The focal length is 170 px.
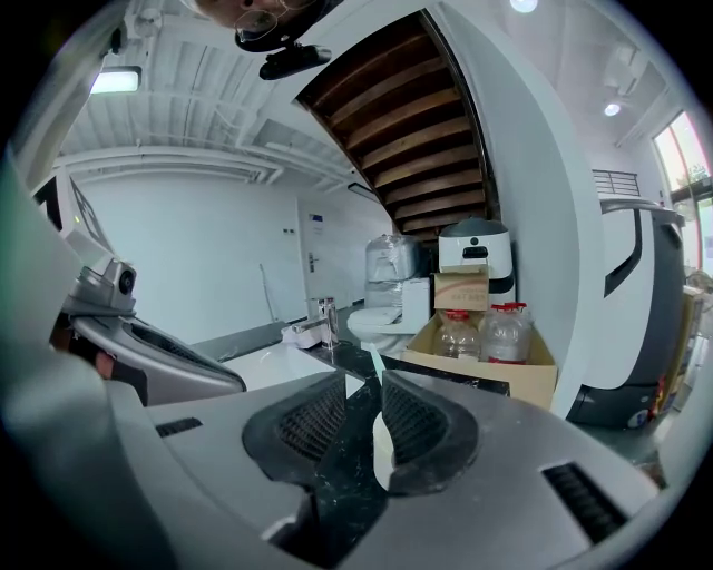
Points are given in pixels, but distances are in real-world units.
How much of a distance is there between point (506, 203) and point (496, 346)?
149.1 cm

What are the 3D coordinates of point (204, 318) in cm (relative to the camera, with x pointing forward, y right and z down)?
(171.3, -200.1, 42.7)

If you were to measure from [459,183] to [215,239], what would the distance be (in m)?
3.060

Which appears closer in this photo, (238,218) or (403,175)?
(403,175)

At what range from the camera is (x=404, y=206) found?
7.190 feet

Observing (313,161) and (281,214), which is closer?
(313,161)

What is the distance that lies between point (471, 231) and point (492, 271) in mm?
307

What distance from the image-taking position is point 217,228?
1799 millimetres

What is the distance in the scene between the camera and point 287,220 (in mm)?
2540

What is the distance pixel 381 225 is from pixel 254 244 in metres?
3.206

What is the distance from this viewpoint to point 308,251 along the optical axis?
2845 millimetres

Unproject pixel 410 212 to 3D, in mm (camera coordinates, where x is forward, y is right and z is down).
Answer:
(2161, 718, -1025)

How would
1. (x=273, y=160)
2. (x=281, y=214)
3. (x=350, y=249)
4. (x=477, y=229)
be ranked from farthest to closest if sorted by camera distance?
(x=350, y=249), (x=281, y=214), (x=273, y=160), (x=477, y=229)

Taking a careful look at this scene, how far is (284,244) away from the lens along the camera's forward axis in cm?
252.2

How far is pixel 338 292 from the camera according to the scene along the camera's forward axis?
3.393 meters

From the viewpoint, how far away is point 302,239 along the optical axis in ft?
9.041

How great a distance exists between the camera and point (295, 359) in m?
0.506

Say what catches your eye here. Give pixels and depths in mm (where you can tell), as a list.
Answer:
- cup [380,443]
- toothbrush [378,363]: 193 mm
